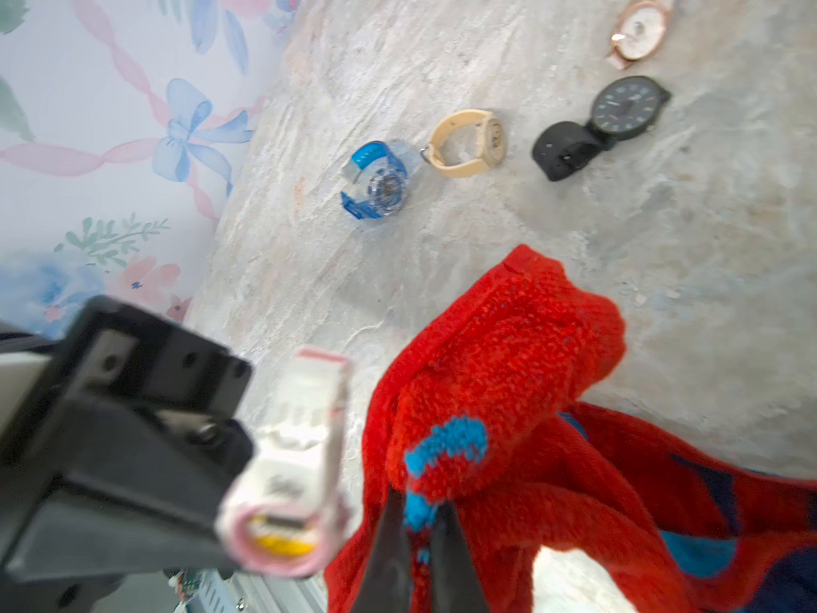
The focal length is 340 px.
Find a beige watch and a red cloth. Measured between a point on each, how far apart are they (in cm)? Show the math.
Beige watch: pixel (490, 128), depth ≈ 26.0 cm
Red cloth: pixel (504, 362), depth ≈ 8.4 cm
Difference across the image ≈ 14.1 cm
Depth difference = 26.0 − 8.4 = 17.6 cm
Total distance = √(difference across the image² + depth difference²) = √(14.1² + 17.6²) = 22.6 cm
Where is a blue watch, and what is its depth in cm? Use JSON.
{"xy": [378, 177], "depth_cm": 30.5}
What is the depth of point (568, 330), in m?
0.085
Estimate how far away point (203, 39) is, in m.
0.545
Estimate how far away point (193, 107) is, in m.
0.556
